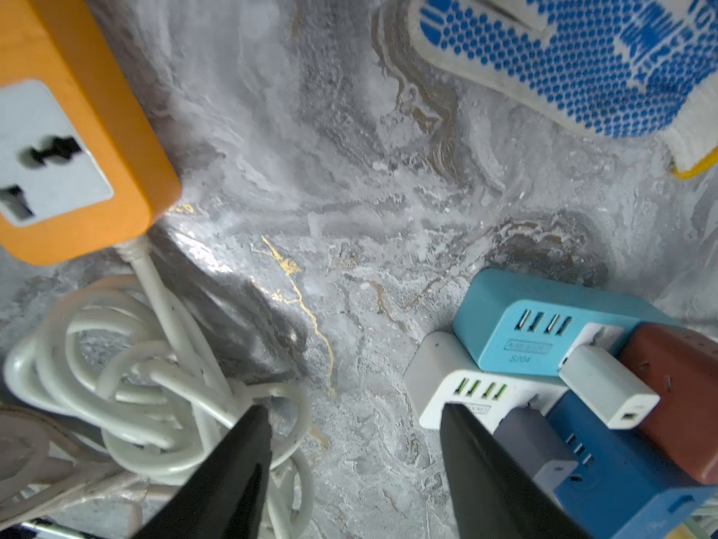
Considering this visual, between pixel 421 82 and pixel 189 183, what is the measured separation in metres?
0.110

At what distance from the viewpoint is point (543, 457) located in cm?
18.2

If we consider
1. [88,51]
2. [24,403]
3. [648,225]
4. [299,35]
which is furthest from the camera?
[648,225]

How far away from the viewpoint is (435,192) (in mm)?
155

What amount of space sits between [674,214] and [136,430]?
320 mm

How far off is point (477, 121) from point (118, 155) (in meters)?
0.147

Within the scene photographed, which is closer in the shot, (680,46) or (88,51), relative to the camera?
(88,51)

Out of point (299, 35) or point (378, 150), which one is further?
point (378, 150)

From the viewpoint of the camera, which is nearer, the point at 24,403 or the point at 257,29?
the point at 257,29

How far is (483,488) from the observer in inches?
2.67

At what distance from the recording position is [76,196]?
9.9cm

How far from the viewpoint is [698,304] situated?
0.813ft

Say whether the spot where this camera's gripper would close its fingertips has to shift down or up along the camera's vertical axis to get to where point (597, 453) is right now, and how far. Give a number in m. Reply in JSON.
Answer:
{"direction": "down", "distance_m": 0.057}

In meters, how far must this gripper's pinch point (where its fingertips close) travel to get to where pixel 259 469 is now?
0.031

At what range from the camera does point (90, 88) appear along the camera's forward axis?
0.298 feet

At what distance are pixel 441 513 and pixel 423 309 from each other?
252 mm

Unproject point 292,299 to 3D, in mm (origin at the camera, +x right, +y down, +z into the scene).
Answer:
(-37, 15, 167)

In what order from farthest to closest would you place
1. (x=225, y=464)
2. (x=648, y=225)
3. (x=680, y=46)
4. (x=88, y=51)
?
(x=648, y=225) > (x=680, y=46) > (x=88, y=51) > (x=225, y=464)

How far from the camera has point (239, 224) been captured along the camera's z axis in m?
0.143

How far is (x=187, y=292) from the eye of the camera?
0.503 ft

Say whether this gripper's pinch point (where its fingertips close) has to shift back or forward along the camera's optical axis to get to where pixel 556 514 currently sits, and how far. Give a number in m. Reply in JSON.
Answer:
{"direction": "back", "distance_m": 0.042}

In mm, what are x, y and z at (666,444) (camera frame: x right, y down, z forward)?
(169, 89, 170)

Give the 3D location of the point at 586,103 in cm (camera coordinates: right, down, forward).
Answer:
(11.1, -7.6, 14.4)

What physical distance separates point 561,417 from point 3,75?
1.000 feet

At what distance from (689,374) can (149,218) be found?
0.268 metres

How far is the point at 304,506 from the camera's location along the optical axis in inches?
6.77

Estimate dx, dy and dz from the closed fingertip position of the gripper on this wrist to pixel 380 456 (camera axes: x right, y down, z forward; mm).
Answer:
(17, 96, 155)
